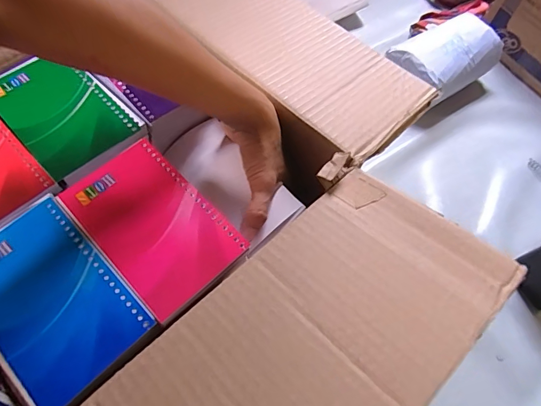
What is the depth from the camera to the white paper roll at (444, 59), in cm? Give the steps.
Edges: (410, 72), (489, 26)
True span parallel to the image plane ~ 17.3 cm
Apparent span = sqrt((489 - 410)**2 + (72 - 26)**2) = 91 px
Focal length ~ 390 px
Distance = focal length * true span / apparent span = 390 * 17.3 / 91 = 74.1 cm
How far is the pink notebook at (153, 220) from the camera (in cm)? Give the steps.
Edges: (104, 164), (206, 286)
True span parallel to the image plane ~ 11.8 cm
Apparent span = sqrt((206 - 104)**2 + (286 - 164)**2) = 159 px
Distance = focal length * true span / apparent span = 390 * 11.8 / 159 = 28.9 cm
